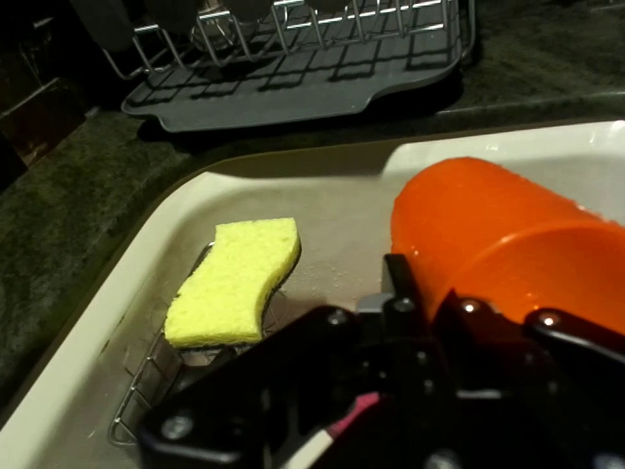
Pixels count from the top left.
Q: How far does the orange cup at <480, 215> lie from the point of view of this shot?
A: Roughly 149 mm.
Q: The spot at pixel <570, 92> and the spot at pixel <166, 424>: which is further from the camera?
A: The spot at pixel <570, 92>.
Q: What's the z-distance of the yellow sponge at <238, 281> from the camera?
A: Roughly 344 mm.
Q: What's the range from the camera to the spot at pixel <337, 114>?
A: Roughly 358 mm.
